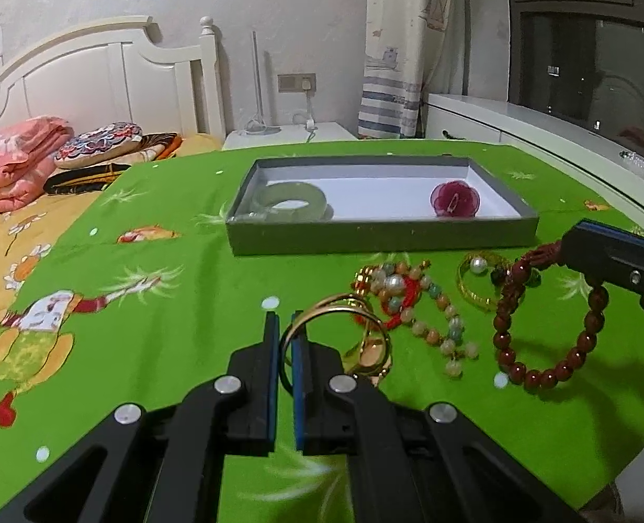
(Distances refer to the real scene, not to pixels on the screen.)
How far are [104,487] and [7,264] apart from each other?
2.880 ft

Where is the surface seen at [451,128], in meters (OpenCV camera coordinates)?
(0.400, -0.390, 0.864)

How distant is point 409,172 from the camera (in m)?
0.401

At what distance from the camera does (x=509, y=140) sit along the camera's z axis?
0.624 metres

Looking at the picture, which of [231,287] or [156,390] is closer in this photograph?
[156,390]

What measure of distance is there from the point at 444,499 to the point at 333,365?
0.167ft

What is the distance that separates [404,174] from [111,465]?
0.417 m

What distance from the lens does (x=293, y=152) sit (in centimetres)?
50.6

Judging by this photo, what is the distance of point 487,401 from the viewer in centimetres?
15.5

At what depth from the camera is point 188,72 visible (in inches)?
45.38

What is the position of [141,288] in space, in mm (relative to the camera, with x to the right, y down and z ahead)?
(-144, 24, 231)

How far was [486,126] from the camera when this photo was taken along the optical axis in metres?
0.696

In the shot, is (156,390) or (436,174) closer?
(156,390)

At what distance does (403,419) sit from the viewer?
0.233 feet

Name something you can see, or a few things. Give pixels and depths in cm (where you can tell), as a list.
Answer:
- gold bangle [329,309]
- red flower brooch [454,200]: 28.6 cm
- white counter [549,134]: 49.5 cm
- green jade bangle [290,200]
- grey box [381,241]: 26.5 cm

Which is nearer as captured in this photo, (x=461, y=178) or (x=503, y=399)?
(x=503, y=399)

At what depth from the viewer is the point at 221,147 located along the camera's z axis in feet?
3.942

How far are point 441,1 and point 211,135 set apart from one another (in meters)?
1.120
